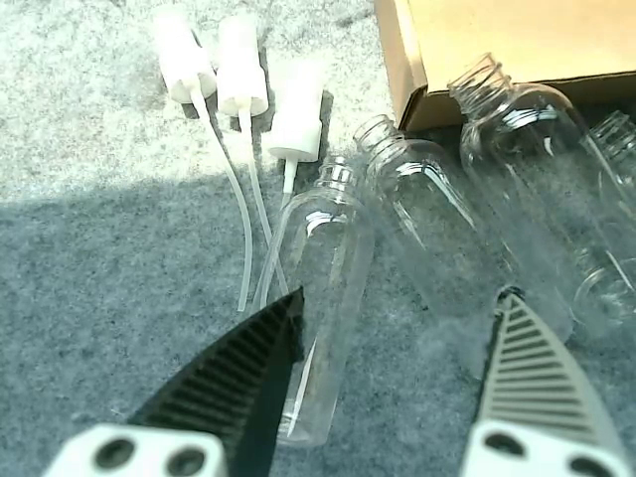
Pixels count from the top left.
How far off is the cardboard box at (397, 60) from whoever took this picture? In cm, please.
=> about 19.3 centimetres
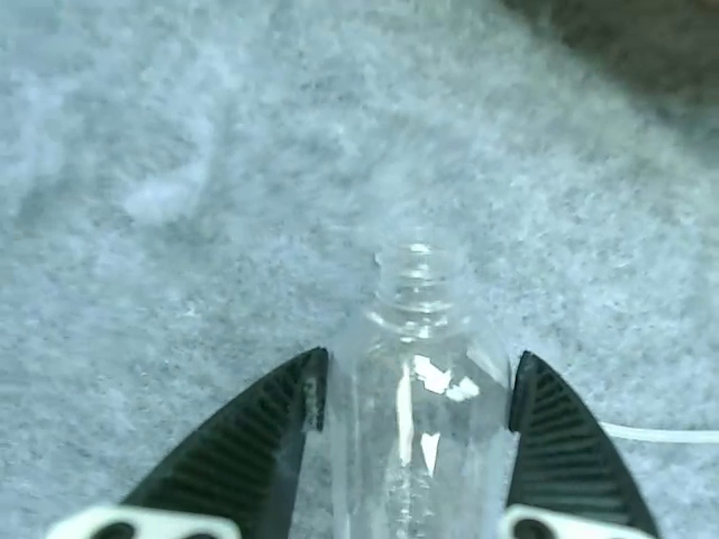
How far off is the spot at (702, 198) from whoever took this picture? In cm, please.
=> about 11.8 centimetres
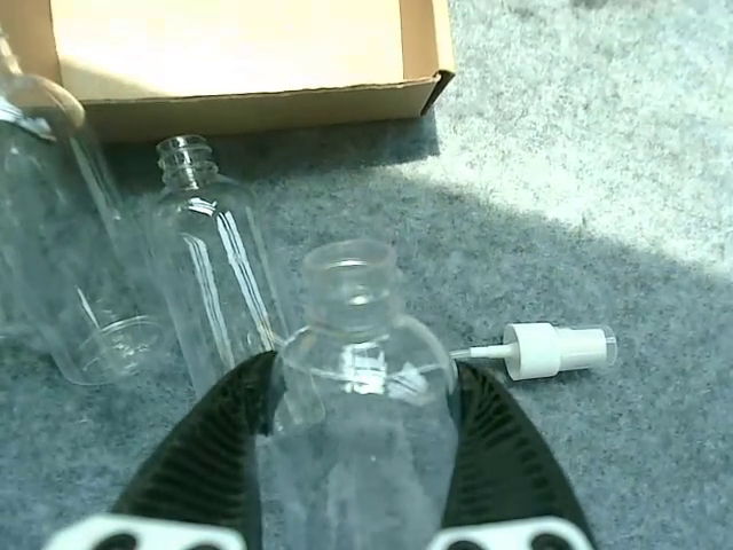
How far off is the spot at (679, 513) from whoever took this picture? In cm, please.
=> about 22.7 centimetres
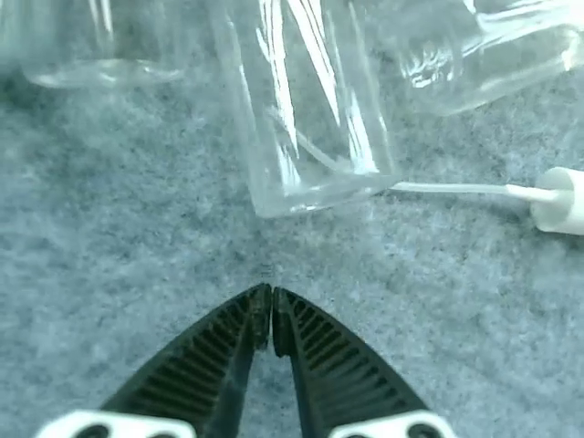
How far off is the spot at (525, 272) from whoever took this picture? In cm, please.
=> about 15.2 centimetres
